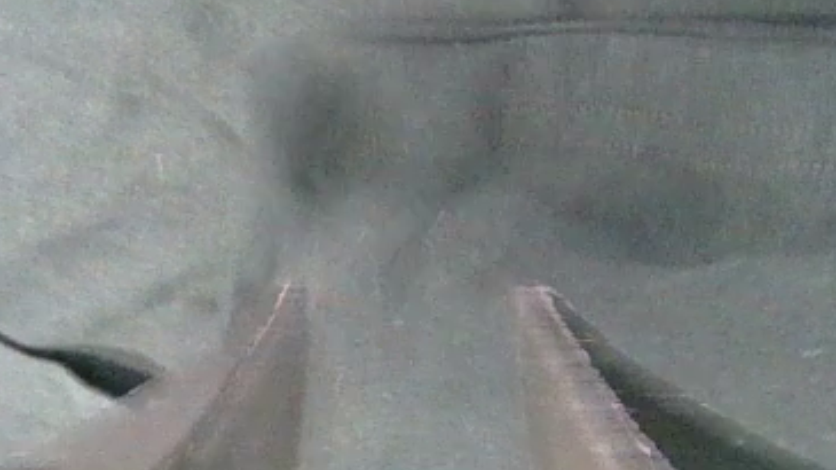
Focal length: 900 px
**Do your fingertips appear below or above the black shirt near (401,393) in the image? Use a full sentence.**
In the image, the fingertips are above the black shirt near (401,393).

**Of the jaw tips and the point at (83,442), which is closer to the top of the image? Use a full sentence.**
The jaw tips are closer to the top edge than the point at (83,442).

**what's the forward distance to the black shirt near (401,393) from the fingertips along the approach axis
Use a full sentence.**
Along where the gripper points, the separation between its tips and the black shirt near (401,393) is 1.8 cm.

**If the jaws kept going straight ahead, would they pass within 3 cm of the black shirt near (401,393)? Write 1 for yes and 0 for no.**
0

